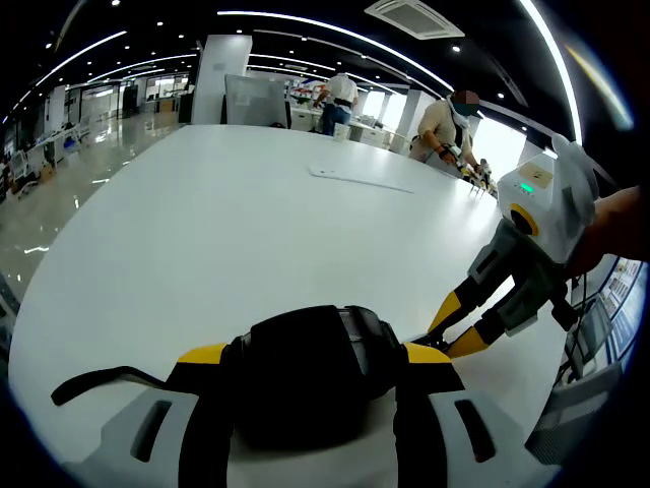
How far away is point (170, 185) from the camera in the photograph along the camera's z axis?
29.4 cm

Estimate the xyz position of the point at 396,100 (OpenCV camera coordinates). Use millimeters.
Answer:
(2166, -4236, 4781)

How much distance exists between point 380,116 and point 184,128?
5.990 metres

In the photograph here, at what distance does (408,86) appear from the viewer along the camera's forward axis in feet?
14.257

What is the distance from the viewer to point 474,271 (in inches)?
6.09

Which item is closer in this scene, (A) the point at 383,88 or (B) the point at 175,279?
(B) the point at 175,279

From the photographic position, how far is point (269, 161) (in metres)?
0.475

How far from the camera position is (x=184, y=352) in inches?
4.86

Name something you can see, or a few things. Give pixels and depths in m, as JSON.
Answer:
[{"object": "black tape measure case", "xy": [305, 372], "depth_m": 0.071}]

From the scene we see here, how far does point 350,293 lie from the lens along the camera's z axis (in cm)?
21.6

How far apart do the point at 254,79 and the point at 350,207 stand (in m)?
1.024

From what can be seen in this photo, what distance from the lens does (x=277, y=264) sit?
222mm

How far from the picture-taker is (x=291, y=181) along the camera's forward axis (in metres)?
0.403

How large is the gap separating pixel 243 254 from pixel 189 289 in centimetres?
7.1

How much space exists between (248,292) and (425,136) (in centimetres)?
141.6

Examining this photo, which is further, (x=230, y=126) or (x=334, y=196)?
(x=230, y=126)

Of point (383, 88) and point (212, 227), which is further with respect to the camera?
point (383, 88)

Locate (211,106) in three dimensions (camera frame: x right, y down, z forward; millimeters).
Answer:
(-1782, -2341, 2626)
